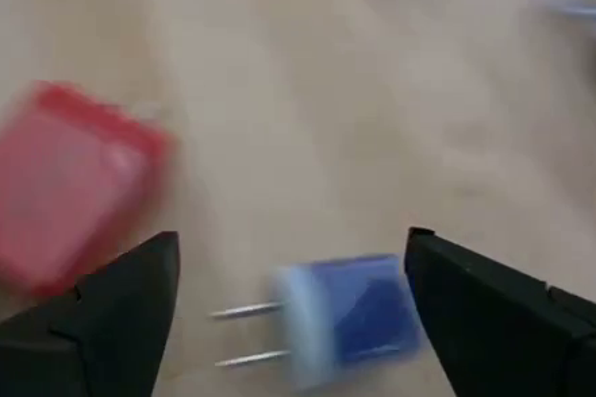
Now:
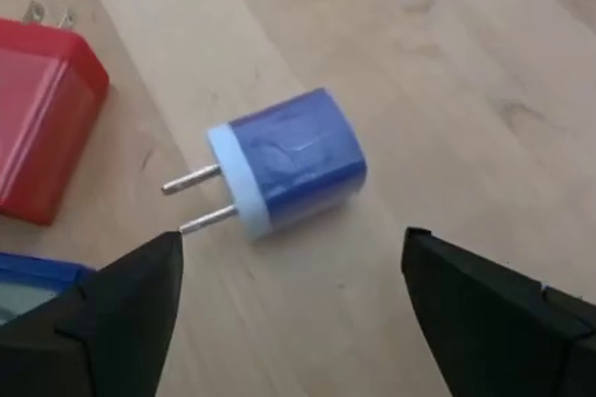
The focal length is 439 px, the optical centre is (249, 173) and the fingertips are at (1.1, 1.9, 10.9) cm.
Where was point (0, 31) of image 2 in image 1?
[89, 113]
